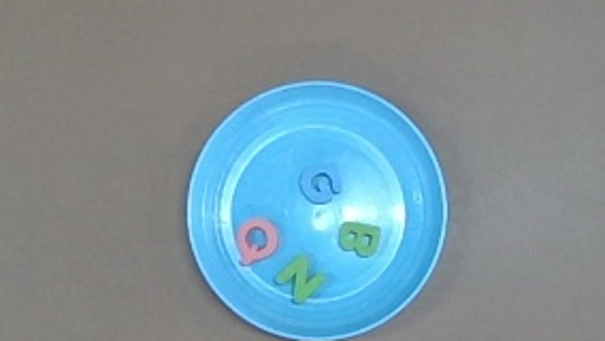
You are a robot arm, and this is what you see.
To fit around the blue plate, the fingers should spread 19.8 cm.
